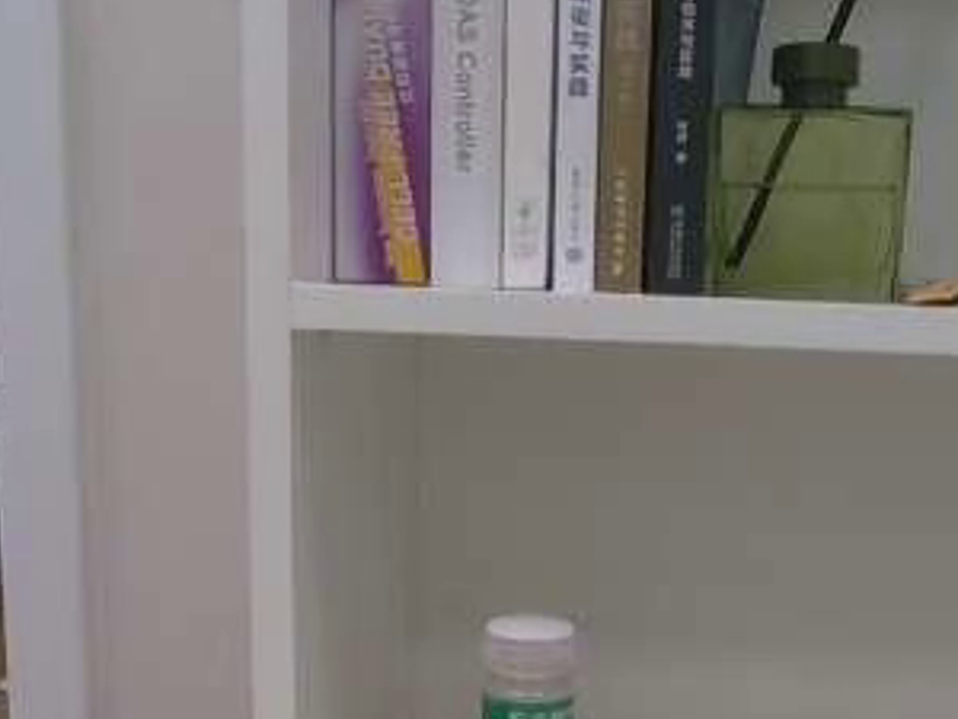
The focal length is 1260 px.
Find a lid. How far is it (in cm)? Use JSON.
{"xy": [525, 643], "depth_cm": 53.5}
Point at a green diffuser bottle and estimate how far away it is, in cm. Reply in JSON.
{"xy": [809, 167], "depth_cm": 58.0}
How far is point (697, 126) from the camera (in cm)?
52.4
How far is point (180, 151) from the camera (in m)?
0.73
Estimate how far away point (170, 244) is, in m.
0.74
